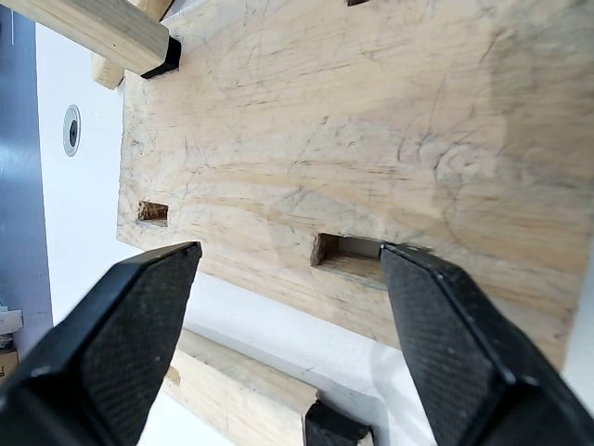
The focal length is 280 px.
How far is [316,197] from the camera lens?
0.106 metres

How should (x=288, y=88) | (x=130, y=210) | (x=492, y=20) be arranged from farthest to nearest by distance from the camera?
(x=130, y=210), (x=288, y=88), (x=492, y=20)

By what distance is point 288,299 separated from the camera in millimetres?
115

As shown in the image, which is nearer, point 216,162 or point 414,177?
point 414,177

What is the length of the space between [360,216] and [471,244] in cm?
3.4

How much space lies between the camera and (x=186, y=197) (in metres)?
0.145

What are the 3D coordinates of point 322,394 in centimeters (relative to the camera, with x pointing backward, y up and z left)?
(-13.1, -7.3, -1.2)

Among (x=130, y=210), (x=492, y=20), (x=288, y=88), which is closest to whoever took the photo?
(x=492, y=20)

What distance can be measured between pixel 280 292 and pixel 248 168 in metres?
0.055

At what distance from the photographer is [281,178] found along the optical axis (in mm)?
114

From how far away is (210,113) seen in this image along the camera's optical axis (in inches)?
5.61

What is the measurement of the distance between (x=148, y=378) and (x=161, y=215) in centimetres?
12.3

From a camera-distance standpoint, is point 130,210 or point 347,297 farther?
point 130,210

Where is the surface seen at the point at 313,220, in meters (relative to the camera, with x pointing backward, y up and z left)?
(-0.106, 0.006, -0.006)

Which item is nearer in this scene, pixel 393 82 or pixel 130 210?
pixel 393 82

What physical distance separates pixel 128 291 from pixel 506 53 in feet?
0.370

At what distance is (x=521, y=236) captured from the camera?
0.075 m

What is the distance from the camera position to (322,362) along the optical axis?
129mm

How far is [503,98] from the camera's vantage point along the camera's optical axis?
7.6cm

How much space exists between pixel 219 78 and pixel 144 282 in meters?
0.118

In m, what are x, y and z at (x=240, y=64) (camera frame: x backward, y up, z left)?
(-0.134, 0.082, 0.026)

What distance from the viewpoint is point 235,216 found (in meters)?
0.128

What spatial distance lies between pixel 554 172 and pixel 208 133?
0.440 feet
